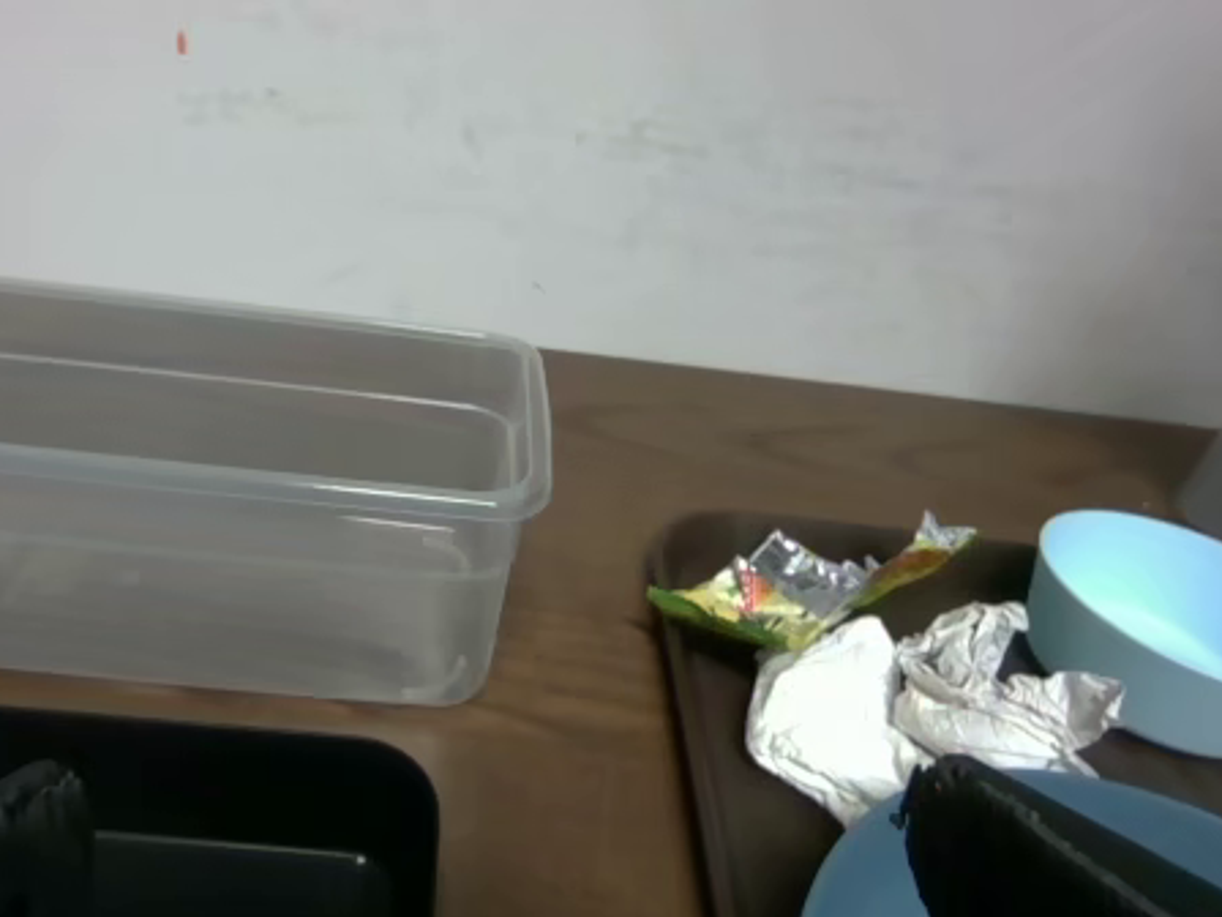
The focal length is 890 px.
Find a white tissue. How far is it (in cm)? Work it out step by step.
Position in the image: (866, 705)
Opposite edges: (749, 742), (1080, 674)
Apparent size = sqrt((1080 - 749)^2 + (742 - 674)^2) = 338 px
True size: about 11.8 cm
Depth = focal length * true size / apparent size = 890 * 11.8 / 338 = 31.1 cm
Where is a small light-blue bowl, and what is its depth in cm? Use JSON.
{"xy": [1163, 612], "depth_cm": 40.1}
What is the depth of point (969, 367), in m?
0.62
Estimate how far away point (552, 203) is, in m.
0.56
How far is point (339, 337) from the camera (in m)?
0.37
